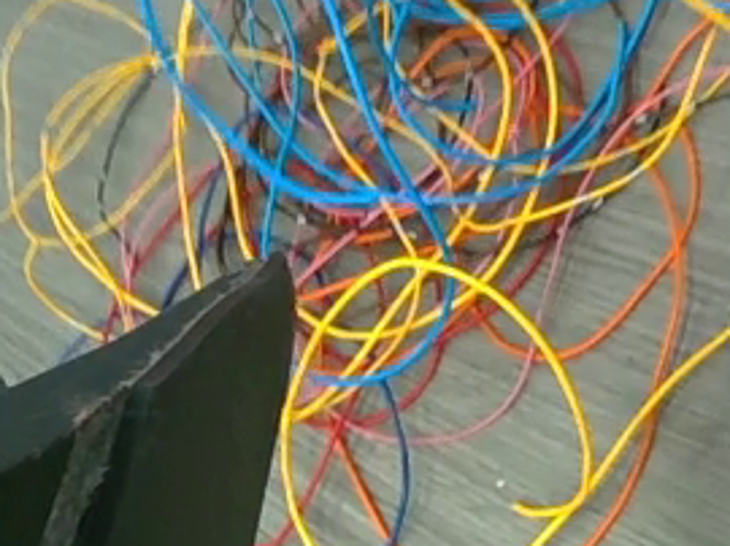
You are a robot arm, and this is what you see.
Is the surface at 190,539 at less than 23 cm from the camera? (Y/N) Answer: Y
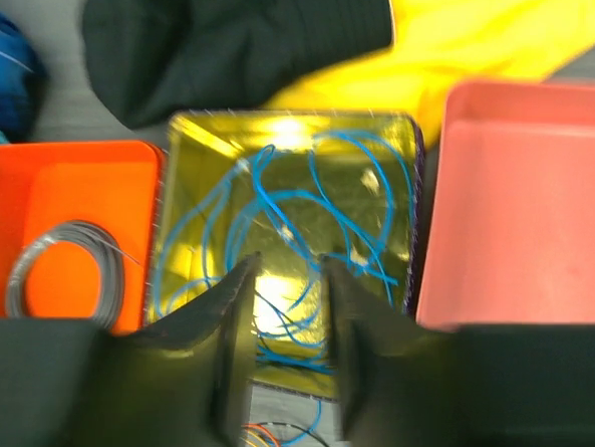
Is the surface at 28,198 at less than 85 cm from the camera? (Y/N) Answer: Y
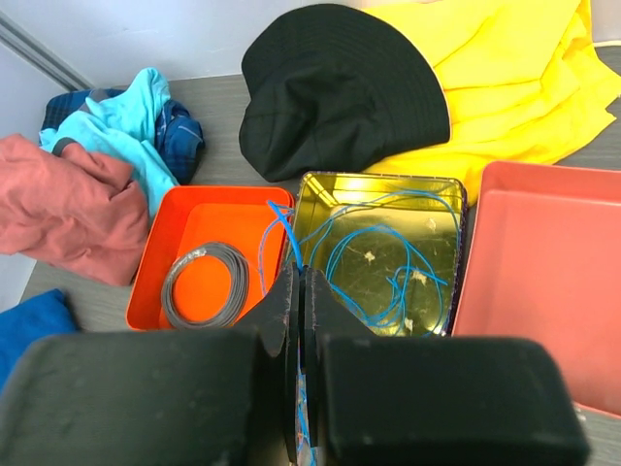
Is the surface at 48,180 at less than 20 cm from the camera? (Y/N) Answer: N
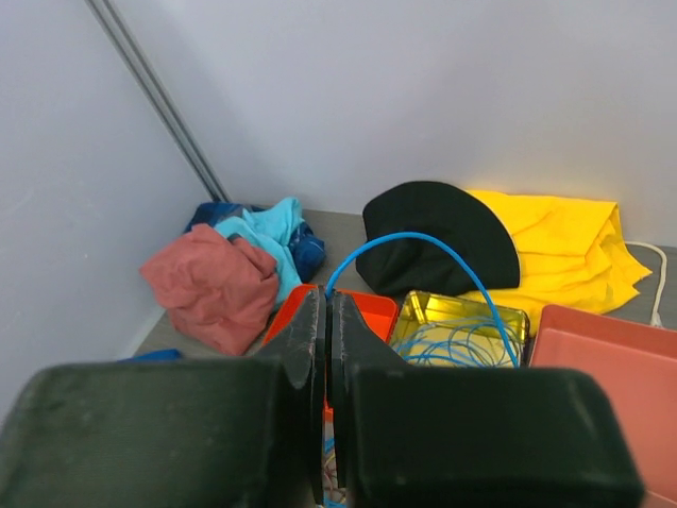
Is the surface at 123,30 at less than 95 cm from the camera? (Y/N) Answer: Y
